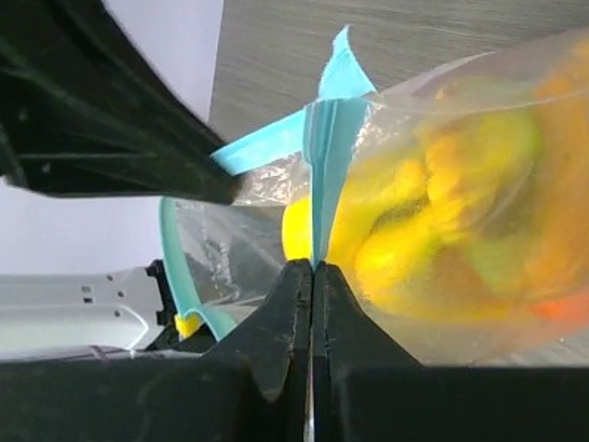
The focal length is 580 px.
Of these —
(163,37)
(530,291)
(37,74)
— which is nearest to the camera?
(37,74)

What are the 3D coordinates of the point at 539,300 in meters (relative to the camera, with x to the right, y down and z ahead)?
(0.095, 0.031, 0.220)

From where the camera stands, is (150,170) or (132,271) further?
(132,271)

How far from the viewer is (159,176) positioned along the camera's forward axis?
0.226m

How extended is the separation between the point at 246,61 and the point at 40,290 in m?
0.349

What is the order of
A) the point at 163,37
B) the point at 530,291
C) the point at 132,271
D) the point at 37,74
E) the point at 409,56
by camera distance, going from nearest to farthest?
1. the point at 37,74
2. the point at 530,291
3. the point at 409,56
4. the point at 132,271
5. the point at 163,37

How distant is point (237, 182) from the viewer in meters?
0.227

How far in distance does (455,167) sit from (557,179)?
42 millimetres

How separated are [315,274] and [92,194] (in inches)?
5.13

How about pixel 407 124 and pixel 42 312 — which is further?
pixel 42 312

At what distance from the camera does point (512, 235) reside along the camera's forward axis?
203mm

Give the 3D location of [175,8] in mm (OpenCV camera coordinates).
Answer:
(-157, -281, 764)

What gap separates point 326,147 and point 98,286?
0.403 metres

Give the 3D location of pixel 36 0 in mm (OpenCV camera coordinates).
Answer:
(-77, -66, 175)

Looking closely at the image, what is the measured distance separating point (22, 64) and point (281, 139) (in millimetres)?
83

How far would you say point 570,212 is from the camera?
0.676ft

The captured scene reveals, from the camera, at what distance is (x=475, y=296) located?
211 mm

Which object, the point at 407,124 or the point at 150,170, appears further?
the point at 150,170

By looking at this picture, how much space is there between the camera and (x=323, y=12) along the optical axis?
0.542 metres

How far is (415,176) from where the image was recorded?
18.9 centimetres

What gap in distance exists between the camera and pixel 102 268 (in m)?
0.869

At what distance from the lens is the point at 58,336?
47.7 cm

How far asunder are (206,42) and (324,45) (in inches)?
12.26
